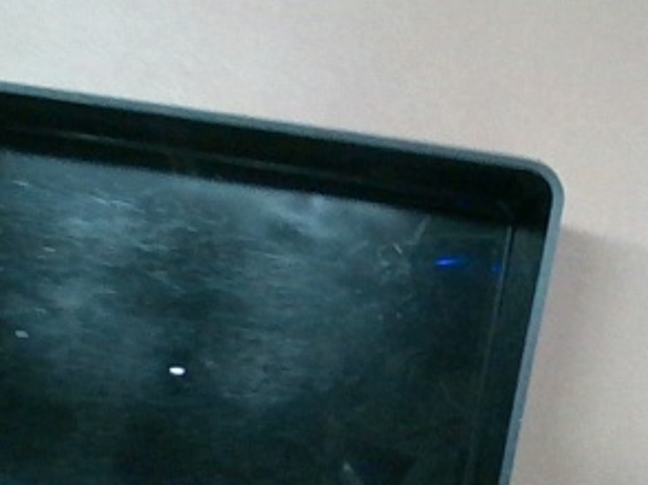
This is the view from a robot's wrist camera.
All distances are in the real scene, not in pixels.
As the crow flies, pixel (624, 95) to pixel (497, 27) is 7 centimetres.
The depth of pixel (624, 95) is 40 centimetres.
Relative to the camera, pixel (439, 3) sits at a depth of 41 centimetres.
